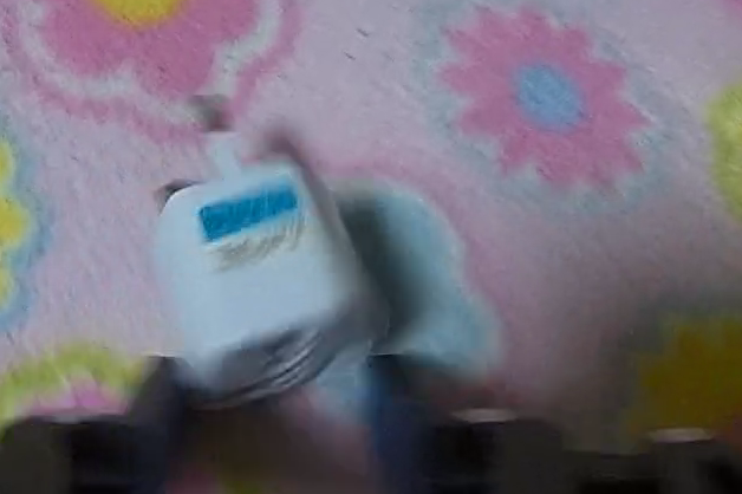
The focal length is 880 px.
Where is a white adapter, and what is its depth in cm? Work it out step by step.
Location: (261, 284)
Edges: (207, 176), (300, 384)
Apparent size = sqrt((300 - 207)**2 + (384 - 176)**2) = 228 px
Physical size ~ 3.7 cm
Distance = focal length * physical size / apparent size = 880 * 3.7 / 228 = 14.3 cm
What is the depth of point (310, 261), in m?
0.138
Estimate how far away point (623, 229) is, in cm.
17.6
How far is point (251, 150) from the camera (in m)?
0.181
